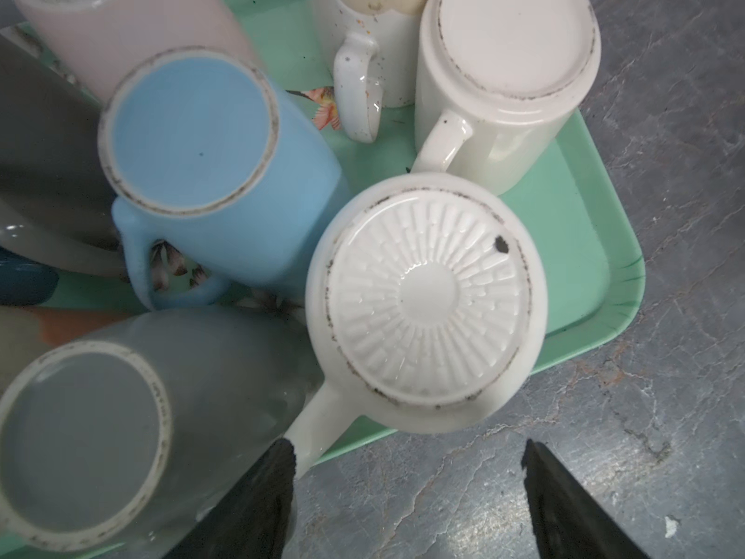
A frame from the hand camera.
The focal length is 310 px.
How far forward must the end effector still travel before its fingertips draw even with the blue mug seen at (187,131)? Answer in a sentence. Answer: For the fingertips to be even with the blue mug seen at (187,131), the arm must advance 4.8 centimeters.
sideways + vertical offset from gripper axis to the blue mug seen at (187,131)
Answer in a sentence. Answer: The alignment correction needed for the blue mug seen at (187,131) in the tool frame is 7.1 centimeters to the left and 8.2 centimeters up.
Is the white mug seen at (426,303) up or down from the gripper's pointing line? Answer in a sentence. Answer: In the end effector's frame, pointing straight at the white mug seen at (426,303) requires the gripper to move up.
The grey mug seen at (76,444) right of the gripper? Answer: No.
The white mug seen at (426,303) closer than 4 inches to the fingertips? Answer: Yes.
